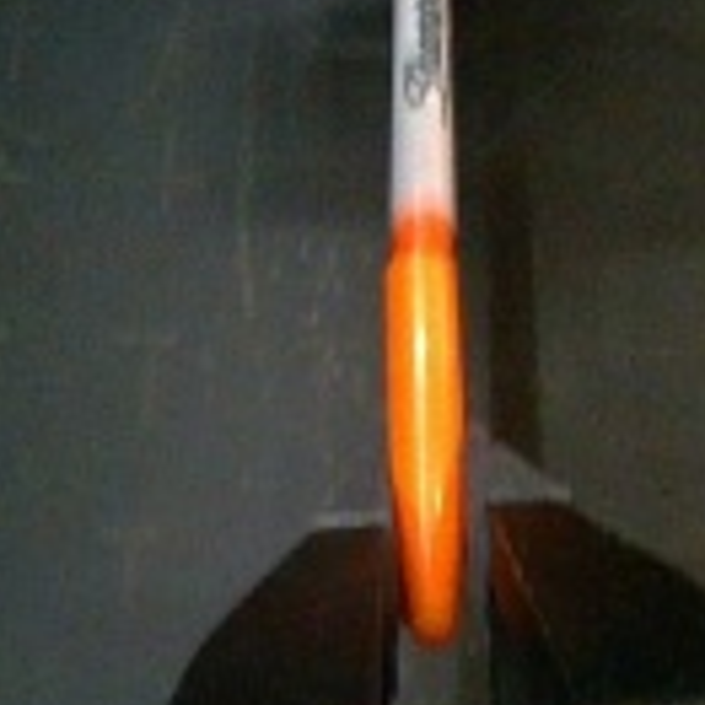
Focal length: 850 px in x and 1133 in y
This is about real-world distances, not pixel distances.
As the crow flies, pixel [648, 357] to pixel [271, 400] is 97 millimeters.
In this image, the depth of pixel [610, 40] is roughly 238 millimeters.
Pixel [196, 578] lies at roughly 208 millimeters from the camera.
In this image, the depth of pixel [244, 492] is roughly 213 millimeters.
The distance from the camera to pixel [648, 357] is 211 millimeters.
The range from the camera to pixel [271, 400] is 220 millimeters.
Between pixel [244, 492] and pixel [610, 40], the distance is 140 millimeters.
